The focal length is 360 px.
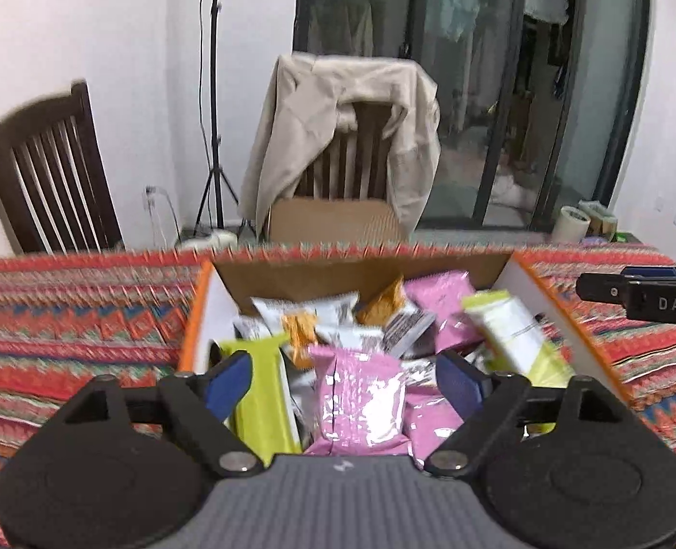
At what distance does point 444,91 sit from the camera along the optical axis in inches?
80.68

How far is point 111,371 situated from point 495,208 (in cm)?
247.0

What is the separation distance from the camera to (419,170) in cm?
107.6

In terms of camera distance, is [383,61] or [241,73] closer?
[383,61]

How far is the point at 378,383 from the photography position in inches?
9.81

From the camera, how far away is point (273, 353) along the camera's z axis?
0.271m

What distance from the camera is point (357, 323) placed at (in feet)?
1.142

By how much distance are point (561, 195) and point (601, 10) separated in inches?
53.28

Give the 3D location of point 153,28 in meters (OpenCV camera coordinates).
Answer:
(-0.761, -0.998, 1.079)

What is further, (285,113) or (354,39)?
(354,39)

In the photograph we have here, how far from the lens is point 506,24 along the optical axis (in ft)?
4.925

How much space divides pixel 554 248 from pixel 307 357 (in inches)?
18.51

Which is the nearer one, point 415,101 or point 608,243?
point 608,243

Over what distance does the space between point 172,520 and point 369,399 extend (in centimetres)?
20.8

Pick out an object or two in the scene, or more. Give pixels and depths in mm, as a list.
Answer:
- beige jacket (310, 110): 955 mm
- tripod stand (213, 89): 1266 mm
- white-and-green packet (513, 337): 277 mm
- tape roll (572, 222): 1787 mm
- open cardboard box (195, 318): 259 mm
- dark wooden chair (48, 172): 581 mm

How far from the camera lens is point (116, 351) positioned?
0.303 meters

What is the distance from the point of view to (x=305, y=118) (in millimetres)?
964

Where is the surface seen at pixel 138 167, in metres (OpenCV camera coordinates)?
(-0.761, -0.404, 1.185)
